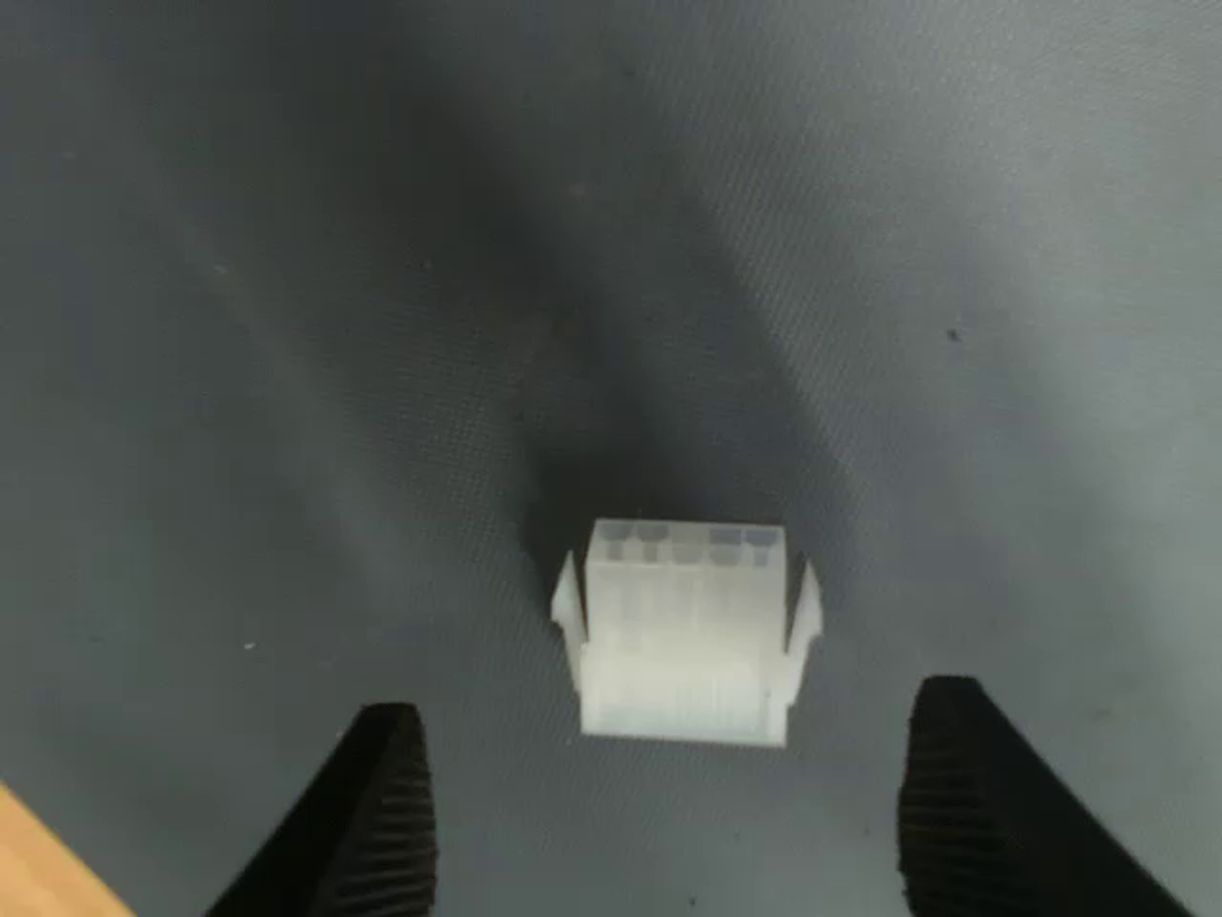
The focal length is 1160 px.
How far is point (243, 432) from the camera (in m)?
0.140
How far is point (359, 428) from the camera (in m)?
0.138
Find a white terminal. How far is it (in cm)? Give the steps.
Pixel: (680, 648)
Edges: (559, 626), (814, 638)
Size in pixels = √((814 − 559)² + (638 − 626)²) = 255 px
True size ≈ 3.0 cm
Depth = focal length × true size ÷ size in pixels = 1160 × 3.0 ÷ 255 = 13.6 cm
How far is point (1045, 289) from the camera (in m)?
0.122
